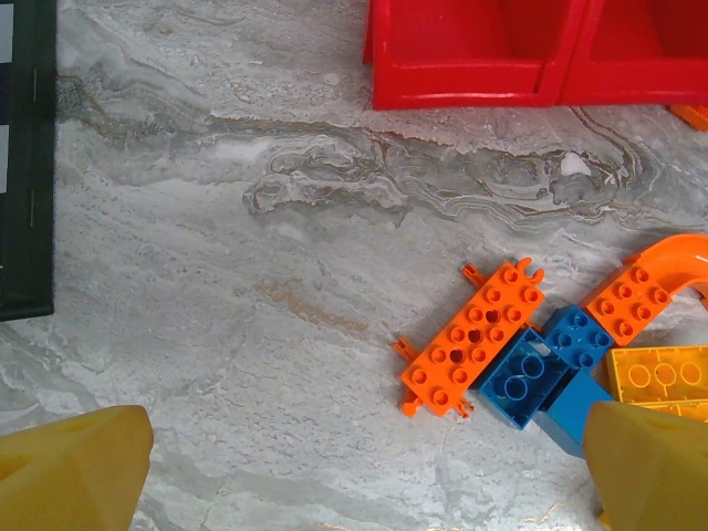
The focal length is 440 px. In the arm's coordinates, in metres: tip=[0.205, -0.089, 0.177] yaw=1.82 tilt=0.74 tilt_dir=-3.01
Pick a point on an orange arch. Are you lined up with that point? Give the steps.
Orange arch: pixel (635, 293)
Spot straight below the gripper: (337, 407)
Error right in the image ≈ 0.178 m
Error up in the image ≈ 0.064 m
Image right, in the arm's axes = (cos(yaw), sin(yaw)) = (cos(1.82), sin(1.82)) = (-0.247, 0.969)
Image up, in the arm's axes = (-sin(yaw), cos(yaw)) = (-0.969, -0.247)
Move = error right × image right + error up × image up = 0.178 × (-0.247, 0.969) + 0.064 × (-0.969, -0.247) = (-0.106, 0.157) m
New position = tip + move = (0.205, -0.089) + (-0.106, 0.157) = (0.099, 0.068) m
Distance to move = √((-0.106)² + 0.157²) = 0.189 m
Lined up (within 0.02 m)? 0.189 ≥ 0.02, so no
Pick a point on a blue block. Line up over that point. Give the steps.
Blue block: pixel (576, 337)
Spot straight below the gripper: (337, 407)
Error right in the image ≈ 0.136 m
Error up in the image ≈ 0.038 m
Image right, in the arm's axes = (cos(yaw), sin(yaw)) = (cos(1.82), sin(1.82)) = (-0.247, 0.969)
Image up, in the arm's axes = (-sin(yaw), cos(yaw)) = (-0.969, -0.247)
Move = error right × image right + error up × image up = 0.136 × (-0.247, 0.969) + 0.038 × (-0.969, -0.247) = (-0.070, 0.122) m
New position = tip + move = (0.205, -0.089) + (-0.070, 0.122) = (0.135, 0.033) m
Distance to move = √((-0.070)² + 0.122²) = 0.141 m
Lined up to begin with (within 0.02 m)? 0.141 ≥ 0.02, so no
